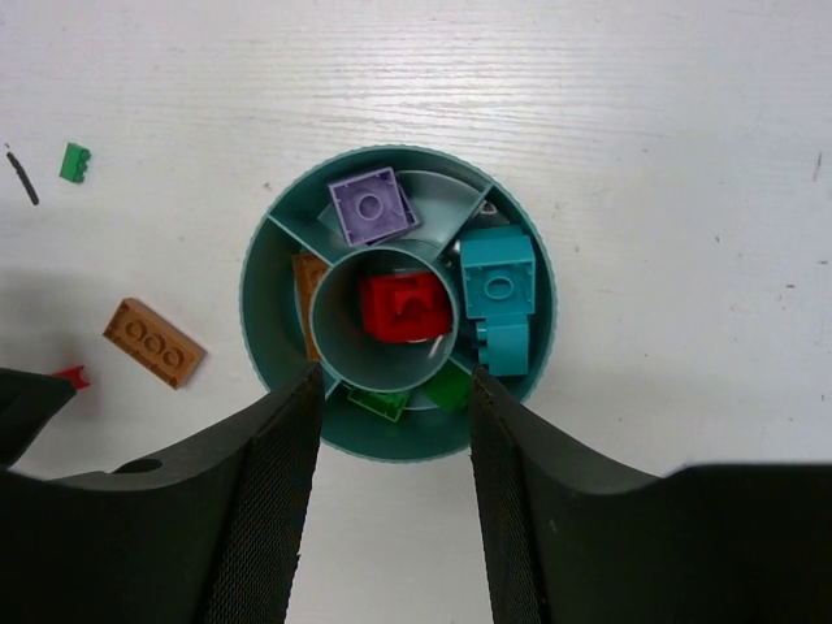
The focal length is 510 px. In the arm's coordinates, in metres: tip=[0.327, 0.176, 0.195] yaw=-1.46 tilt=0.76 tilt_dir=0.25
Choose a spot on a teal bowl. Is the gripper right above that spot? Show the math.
Teal bowl: at (451, 195)
Spot straight below the gripper: (428, 327)
Gap right in the image ~ 0.005 m
Gap up in the image ~ 0.067 m
Image right, in the arm's axes = (cos(yaw), sin(yaw)) = (cos(-1.46), sin(-1.46)) = (0.111, -0.994)
Image up, in the arm's axes = (-sin(yaw), cos(yaw)) = (0.994, 0.111)
Move = gap right * image right + gap up * image up = 0.005 * (0.111, -0.994) + 0.067 * (0.994, 0.111) = (0.067, 0.002) m
Target = tip + move = (0.327, 0.176) + (0.067, 0.002) = (0.394, 0.178) m
Distance to move = sqrt(0.067**2 + 0.002**2) = 0.067 m
Lined up (within 0.02 m)? 0.067 >= 0.02, so no
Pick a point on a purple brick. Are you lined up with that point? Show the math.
Purple brick: at (368, 204)
Spot straight below the gripper: (428, 327)
Gap right in the image ~ -0.033 m
Gap up in the image ~ 0.058 m
Image right, in the arm's axes = (cos(yaw), sin(yaw)) = (cos(-1.46), sin(-1.46)) = (0.111, -0.994)
Image up, in the arm's axes = (-sin(yaw), cos(yaw)) = (0.994, 0.111)
Move = gap right * image right + gap up * image up = -0.033 * (0.111, -0.994) + 0.058 * (0.994, 0.111) = (0.054, 0.039) m
Target = tip + move = (0.327, 0.176) + (0.054, 0.039) = (0.381, 0.215) m
Distance to move = sqrt(0.054**2 + 0.039**2) = 0.067 m
Lined up (within 0.02 m)? 0.067 >= 0.02, so no
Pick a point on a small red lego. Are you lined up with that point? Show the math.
Small red lego: at (76, 371)
Spot straight below the gripper: (428, 327)
Gap right in the image ~ -0.266 m
Gap up in the image ~ -0.052 m
Image right, in the arm's axes = (cos(yaw), sin(yaw)) = (cos(-1.46), sin(-1.46)) = (0.111, -0.994)
Image up, in the arm's axes = (-sin(yaw), cos(yaw)) = (0.994, 0.111)
Move = gap right * image right + gap up * image up = -0.266 * (0.111, -0.994) + (-0.052) * (0.994, 0.111) = (-0.081, 0.259) m
Target = tip + move = (0.327, 0.176) + (-0.081, 0.259) = (0.246, 0.435) m
Distance to move = sqrt((-0.081)**2 + 0.259**2) = 0.271 m
Lined up (within 0.02 m)? 0.271 >= 0.02, so no
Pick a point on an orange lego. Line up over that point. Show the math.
Orange lego: at (137, 330)
Spot straight below the gripper: (428, 327)
Gap right in the image ~ -0.211 m
Gap up in the image ~ -0.020 m
Image right, in the arm's axes = (cos(yaw), sin(yaw)) = (cos(-1.46), sin(-1.46)) = (0.111, -0.994)
Image up, in the arm's axes = (-sin(yaw), cos(yaw)) = (0.994, 0.111)
Move = gap right * image right + gap up * image up = -0.211 * (0.111, -0.994) + (-0.020) * (0.994, 0.111) = (-0.043, 0.208) m
Target = tip + move = (0.327, 0.176) + (-0.043, 0.208) = (0.284, 0.384) m
Distance to move = sqrt((-0.043)**2 + 0.208**2) = 0.212 m
Lined up already (within 0.02 m)? 0.212 >= 0.02, so no
